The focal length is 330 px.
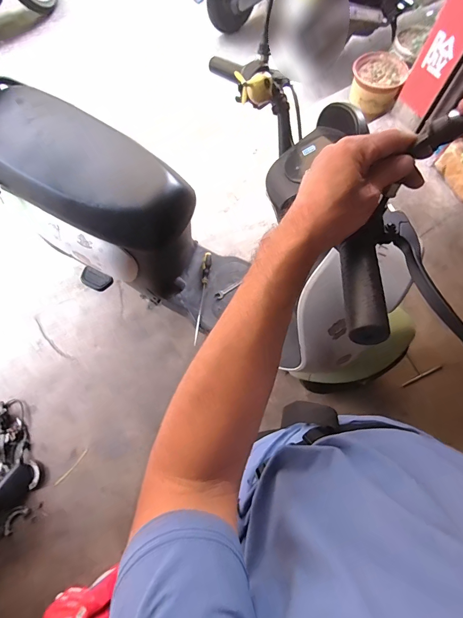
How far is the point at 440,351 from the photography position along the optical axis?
150.1 cm

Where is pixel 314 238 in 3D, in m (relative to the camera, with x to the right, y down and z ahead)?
(0.072, -0.060, 0.286)

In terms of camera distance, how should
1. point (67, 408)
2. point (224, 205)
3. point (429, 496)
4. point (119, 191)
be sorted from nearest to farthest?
point (429, 496)
point (119, 191)
point (67, 408)
point (224, 205)

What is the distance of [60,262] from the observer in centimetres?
166.7

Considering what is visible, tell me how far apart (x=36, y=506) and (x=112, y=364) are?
1.921 ft

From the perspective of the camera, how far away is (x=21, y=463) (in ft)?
4.184

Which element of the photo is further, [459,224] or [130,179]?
[459,224]

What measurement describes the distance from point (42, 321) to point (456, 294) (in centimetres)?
198.8

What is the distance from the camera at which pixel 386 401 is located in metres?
1.336

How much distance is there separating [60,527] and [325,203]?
1.508 meters

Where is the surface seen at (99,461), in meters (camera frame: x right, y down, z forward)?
(-0.501, 0.575, 1.257)

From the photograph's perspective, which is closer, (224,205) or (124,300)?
(124,300)

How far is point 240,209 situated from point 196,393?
1562 mm

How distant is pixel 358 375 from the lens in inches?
42.12

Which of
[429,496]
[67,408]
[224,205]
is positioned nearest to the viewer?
[429,496]

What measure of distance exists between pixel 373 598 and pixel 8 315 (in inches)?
71.23

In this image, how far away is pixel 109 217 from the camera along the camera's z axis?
805 mm

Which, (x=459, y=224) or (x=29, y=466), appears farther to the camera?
(x=459, y=224)

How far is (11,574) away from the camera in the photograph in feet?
4.169

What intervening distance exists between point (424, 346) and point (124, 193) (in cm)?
144.4

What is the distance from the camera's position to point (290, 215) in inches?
11.69

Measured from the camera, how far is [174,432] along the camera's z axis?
0.840 feet

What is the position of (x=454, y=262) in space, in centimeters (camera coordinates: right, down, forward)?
(111.8, -23.1, 166.6)
